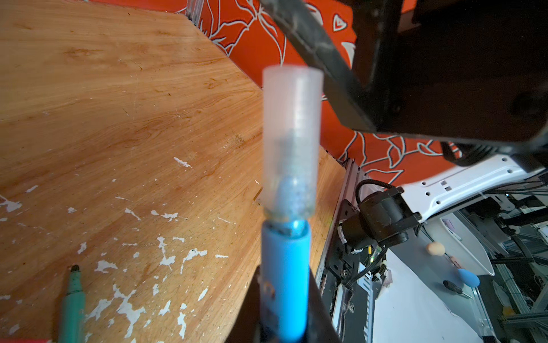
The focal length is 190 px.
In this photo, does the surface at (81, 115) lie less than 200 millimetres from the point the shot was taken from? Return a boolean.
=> false
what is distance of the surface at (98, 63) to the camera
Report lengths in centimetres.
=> The camera is 34.6 centimetres from the surface at (98, 63).
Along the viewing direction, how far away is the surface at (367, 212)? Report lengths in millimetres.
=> About 351 millimetres.
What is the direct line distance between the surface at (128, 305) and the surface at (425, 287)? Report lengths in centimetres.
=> I get 61.6 centimetres.
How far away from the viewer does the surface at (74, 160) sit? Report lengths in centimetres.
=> Depth: 24.6 centimetres.
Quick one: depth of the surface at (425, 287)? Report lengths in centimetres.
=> The depth is 48.3 centimetres.
